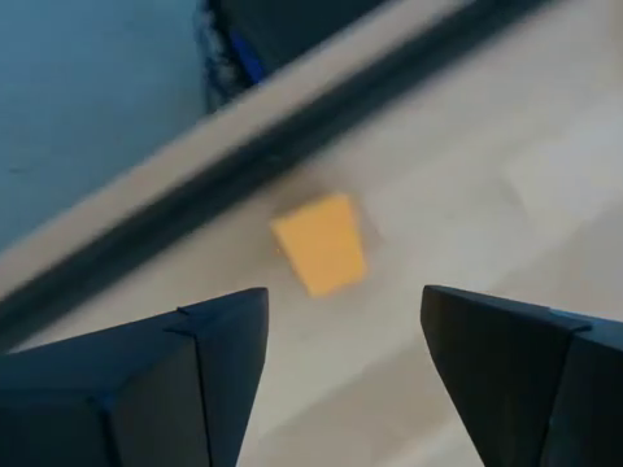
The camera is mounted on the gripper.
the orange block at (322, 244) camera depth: 0.192 m.
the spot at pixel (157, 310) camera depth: 0.207 m.
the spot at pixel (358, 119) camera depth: 0.198 m.
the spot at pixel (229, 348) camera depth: 0.075 m.
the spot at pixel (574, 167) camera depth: 0.216 m.
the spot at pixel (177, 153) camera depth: 0.188 m.
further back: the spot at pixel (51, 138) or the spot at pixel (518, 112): The spot at pixel (51, 138).
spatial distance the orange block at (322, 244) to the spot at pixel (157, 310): 0.089 m.
